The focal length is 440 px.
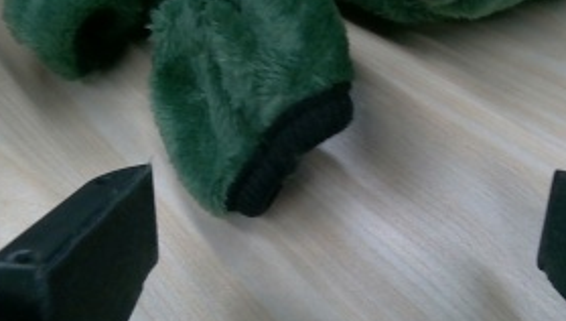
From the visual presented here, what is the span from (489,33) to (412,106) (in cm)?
4.3

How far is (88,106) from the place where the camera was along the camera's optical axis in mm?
159

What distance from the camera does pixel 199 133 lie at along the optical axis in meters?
0.123

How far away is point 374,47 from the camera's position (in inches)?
6.12

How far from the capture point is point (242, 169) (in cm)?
10.8

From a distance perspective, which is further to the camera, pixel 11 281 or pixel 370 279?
pixel 370 279

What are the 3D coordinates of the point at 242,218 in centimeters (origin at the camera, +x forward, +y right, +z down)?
(13.0, -1.2, 1.7)

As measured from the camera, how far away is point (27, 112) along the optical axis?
6.38 inches

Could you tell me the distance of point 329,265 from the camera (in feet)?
0.394

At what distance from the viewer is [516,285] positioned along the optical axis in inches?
4.38

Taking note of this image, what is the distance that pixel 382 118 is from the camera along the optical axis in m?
0.141

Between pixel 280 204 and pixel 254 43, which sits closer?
pixel 254 43

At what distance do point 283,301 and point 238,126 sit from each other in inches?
1.87

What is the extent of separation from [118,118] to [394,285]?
106 millimetres

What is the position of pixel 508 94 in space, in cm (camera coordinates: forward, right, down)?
(13.9, 7.3, -2.1)

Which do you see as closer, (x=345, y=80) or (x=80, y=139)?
(x=345, y=80)

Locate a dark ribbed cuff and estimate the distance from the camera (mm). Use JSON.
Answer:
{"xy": [289, 153], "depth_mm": 104}

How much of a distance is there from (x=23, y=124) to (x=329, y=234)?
11.6 cm
